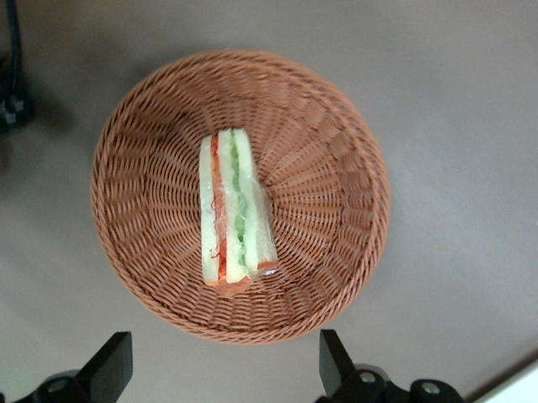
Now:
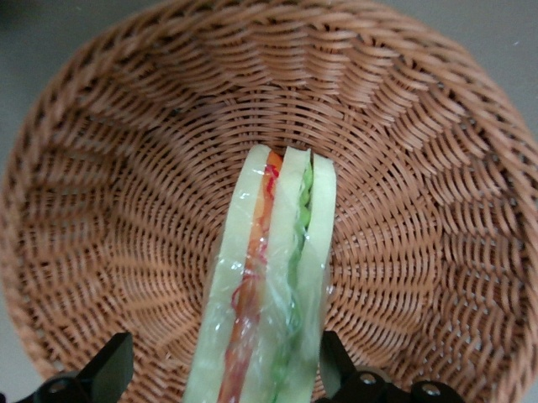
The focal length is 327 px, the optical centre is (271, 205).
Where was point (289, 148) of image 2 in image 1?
[219, 132]
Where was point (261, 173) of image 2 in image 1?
[209, 148]
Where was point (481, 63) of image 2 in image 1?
[305, 45]
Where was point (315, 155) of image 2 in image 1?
[234, 130]
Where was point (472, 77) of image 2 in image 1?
[279, 63]
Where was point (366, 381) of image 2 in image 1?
on the gripper
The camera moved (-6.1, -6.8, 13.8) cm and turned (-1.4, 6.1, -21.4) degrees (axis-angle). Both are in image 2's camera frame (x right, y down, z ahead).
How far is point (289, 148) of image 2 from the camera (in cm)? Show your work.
In image 1: (219, 132)
Lens distortion: small
Corrected for the turn = (219, 132) rotated by (1.4, -6.1, 21.4) degrees = (216, 101)
Parallax in x = 216 − 289 = -73 px
Pixels from centre = 216 − 271 = -55 px
Depth = (focal length × move right − pixels from centre × move ahead) ÷ parallax = (327 × (-6.1) − (-55) × 13.8) ÷ (-73) = (-1994.7 − (-759)) ÷ (-73) = -1235.7 ÷ (-73) = 16.9 cm
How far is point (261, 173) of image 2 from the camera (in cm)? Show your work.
In image 1: (209, 148)
Lens distortion: small
Corrected for the turn = (209, 148) rotated by (1.4, -6.1, 21.4) degrees = (200, 113)
Parallax in x = 200 − 261 = -61 px
Pixels from centre = 200 − 271 = -71 px
Depth = (focal length × move right − pixels from centre × move ahead) ÷ parallax = (327 × (-6.1) − (-71) × 13.8) ÷ (-61) = (-1994.7 − (-979.8)) ÷ (-61) = -1014.9 ÷ (-61) = 16.6 cm
